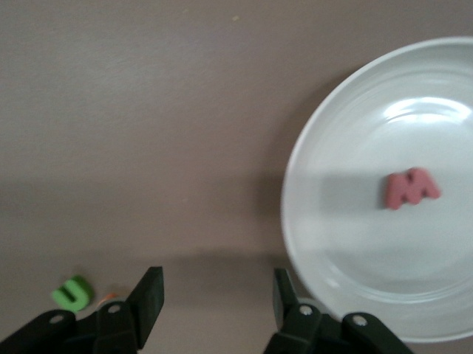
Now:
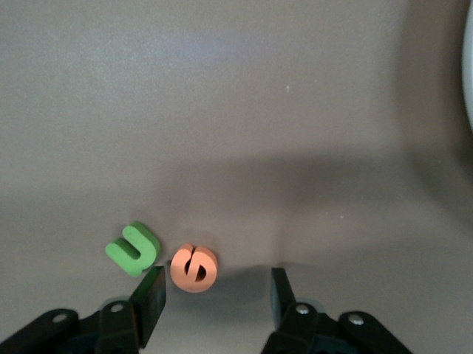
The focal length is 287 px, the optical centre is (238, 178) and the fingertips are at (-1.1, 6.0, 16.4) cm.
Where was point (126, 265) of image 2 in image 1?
[65, 306]
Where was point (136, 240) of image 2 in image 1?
[74, 289]
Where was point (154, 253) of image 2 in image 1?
[86, 299]
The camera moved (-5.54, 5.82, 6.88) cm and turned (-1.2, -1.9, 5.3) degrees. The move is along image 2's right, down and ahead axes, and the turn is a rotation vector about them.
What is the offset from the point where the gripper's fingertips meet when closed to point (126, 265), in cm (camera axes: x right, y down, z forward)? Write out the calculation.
Same point in image 1: (65, 306)
Lens distortion: small
With the camera's turn undone = (65, 306) rotated by (1.2, 1.9, -5.3) degrees = (91, 311)
Disparity in y = 311 - 265 = 46 px
Pixels from centre = 311 - 178 = 133 px
Depth = (focal length * move down - pixels from centre * move ahead) / disparity = (287 * 5.82 - 133 * 6.88) / 46 = (1670.34 - 915.04) / 46 = 755.3 / 46 = 16.4 cm
Right of the camera ≈ -6.5 cm
Down from the camera ≈ 5.1 cm
Offset = (right, down, depth) - fingertips = (-6.5, 5.1, 16.4) - (-1.1, 6.0, 16.4) = (-5.4, -0.9, 0.0) cm
Is that point where the fingertips would close? no
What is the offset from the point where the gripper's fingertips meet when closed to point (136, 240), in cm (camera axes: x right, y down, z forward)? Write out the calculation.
Same point in image 1: (74, 289)
Lens distortion: small
With the camera's turn undone = (74, 289) rotated by (1.2, 1.9, -5.3) degrees = (98, 294)
Disparity in y = 294 - 240 = 54 px
Pixels from centre = 294 - 178 = 116 px
Depth = (focal length * move down - pixels from centre * move ahead) / disparity = (287 * 5.82 - 116 * 6.88) / 54 = (1670.34 - 798.08) / 54 = 872.26 / 54 = 16.2 cm
Right of the camera = (x - centre x) * depth / focal length = (136 - 238) * 16.2 / 287 = -5.8 cm
Down from the camera = (y - centre y) * depth / focal length = (240 - 178) * 16.2 / 287 = 3.5 cm
Offset = (right, down, depth) - fingertips = (-5.8, 3.5, 16.2) - (-1.1, 6.0, 16.4) = (-4.7, -2.5, -0.2) cm
Is that point where the fingertips would close? no
